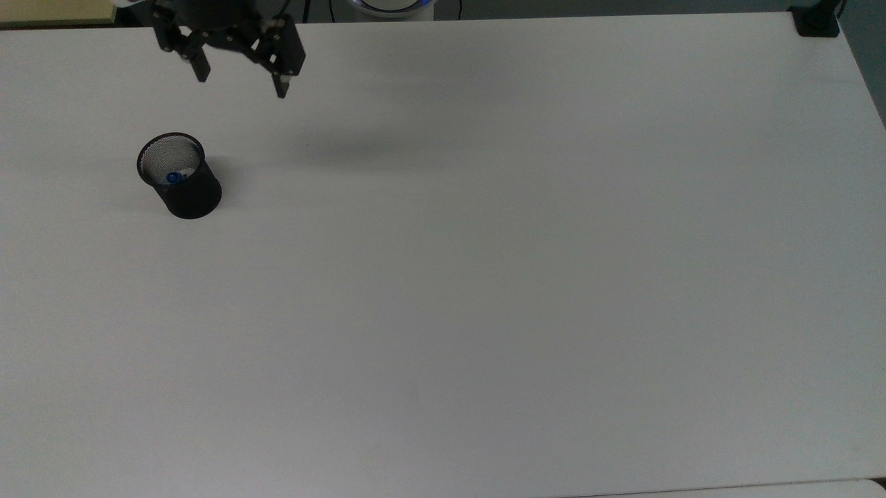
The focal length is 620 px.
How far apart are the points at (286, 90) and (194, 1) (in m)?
0.150
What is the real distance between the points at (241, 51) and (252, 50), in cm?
1.2
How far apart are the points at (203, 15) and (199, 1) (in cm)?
1.6
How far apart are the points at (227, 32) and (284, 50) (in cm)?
5.7
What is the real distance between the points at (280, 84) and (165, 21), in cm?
12.4
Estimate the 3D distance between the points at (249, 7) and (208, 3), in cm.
4.5
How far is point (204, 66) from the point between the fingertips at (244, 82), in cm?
4.5
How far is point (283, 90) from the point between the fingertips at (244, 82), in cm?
5.0
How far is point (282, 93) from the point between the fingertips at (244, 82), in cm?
5.1
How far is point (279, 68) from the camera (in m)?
0.646
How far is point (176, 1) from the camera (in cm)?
55.5
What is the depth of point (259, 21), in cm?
60.4
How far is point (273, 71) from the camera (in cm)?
64.8
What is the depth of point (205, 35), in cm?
60.8
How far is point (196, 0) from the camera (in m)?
0.544
